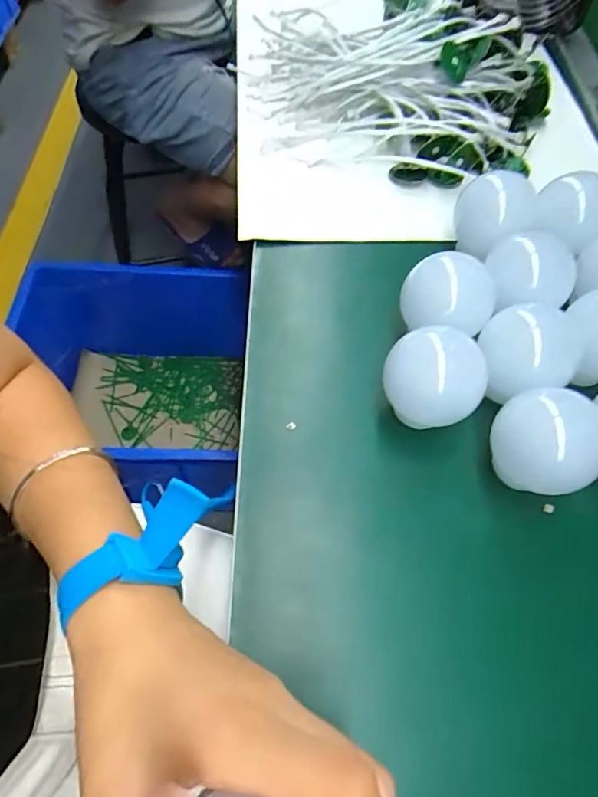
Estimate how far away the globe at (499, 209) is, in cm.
37.7
